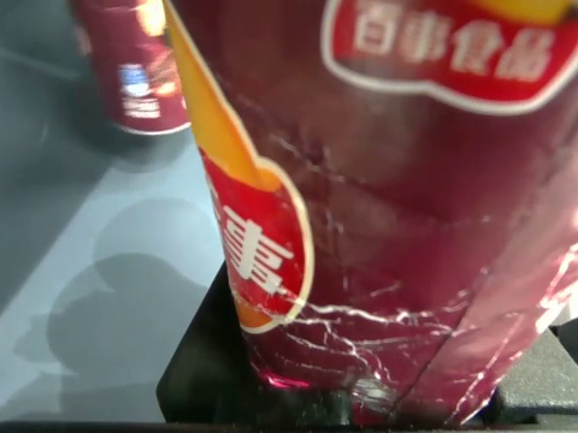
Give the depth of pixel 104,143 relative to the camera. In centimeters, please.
Roughly 29.2 cm

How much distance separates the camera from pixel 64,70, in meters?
Roughly 0.317 m

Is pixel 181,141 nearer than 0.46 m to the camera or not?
Yep

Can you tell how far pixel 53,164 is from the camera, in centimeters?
Roughly 27.1 cm

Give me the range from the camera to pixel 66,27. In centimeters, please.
Roughly 34.1 cm

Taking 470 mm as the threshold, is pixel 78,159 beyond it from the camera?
Nope

